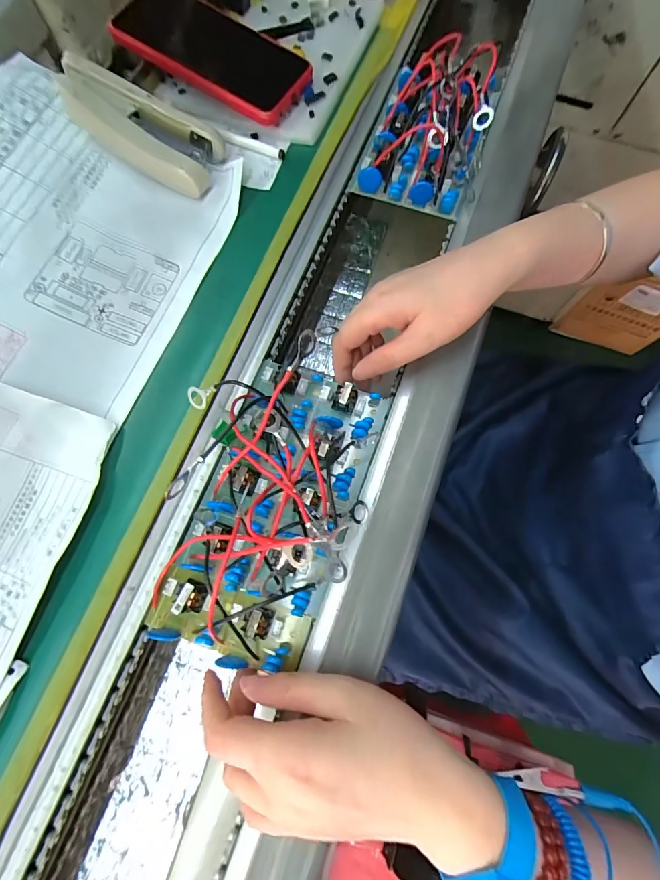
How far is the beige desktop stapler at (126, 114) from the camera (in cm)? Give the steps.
Opposite edges: (57, 77), (217, 163)
True span ~ 14.3 cm
Apparent span = sqrt((217 - 57)**2 + (163 - 77)**2) = 182 px
Focal length ~ 390 px
Distance = focal length * true span / apparent span = 390 * 14.3 / 182 = 30.6 cm
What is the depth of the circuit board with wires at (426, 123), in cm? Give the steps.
Opposite edges: (460, 34), (391, 201)
True span ~ 15.0 cm
Apparent span = sqrt((460 - 391)**2 + (201 - 34)**2) = 181 px
Distance = focal length * true span / apparent span = 390 * 15.0 / 181 = 32.3 cm
